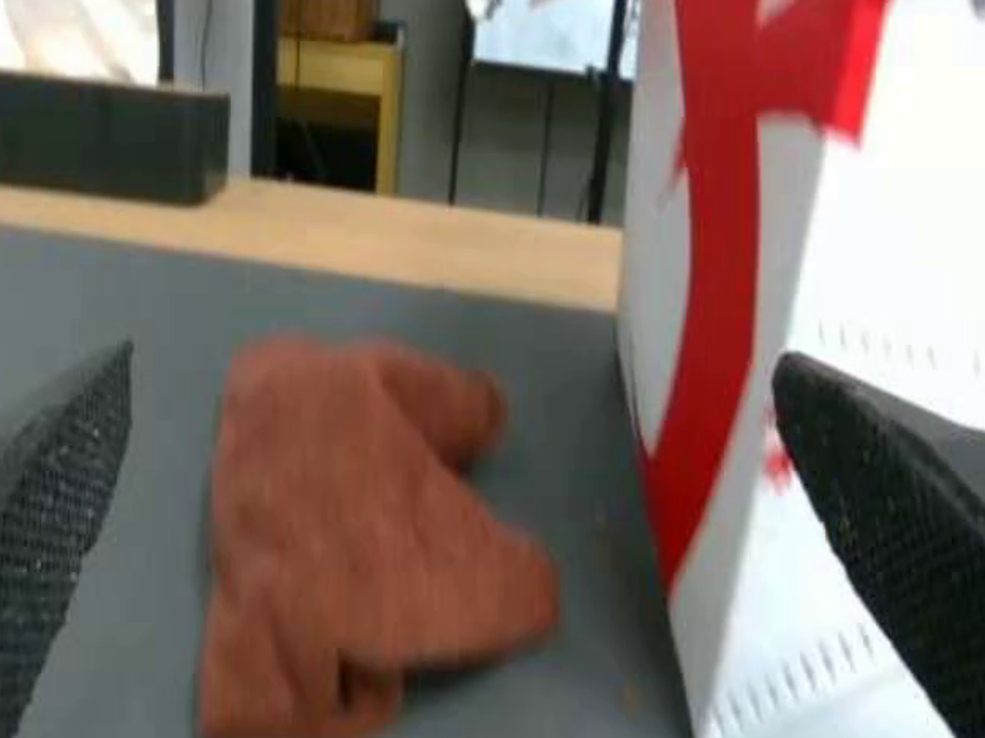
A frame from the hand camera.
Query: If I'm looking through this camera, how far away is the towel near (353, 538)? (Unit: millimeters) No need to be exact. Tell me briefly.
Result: The camera is 217 millimeters from the towel near (353, 538).
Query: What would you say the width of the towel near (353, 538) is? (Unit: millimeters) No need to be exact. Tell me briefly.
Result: That'd be about 110 millimeters.
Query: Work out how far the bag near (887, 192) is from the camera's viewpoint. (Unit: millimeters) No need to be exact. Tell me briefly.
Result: Estimated at 175 millimeters.
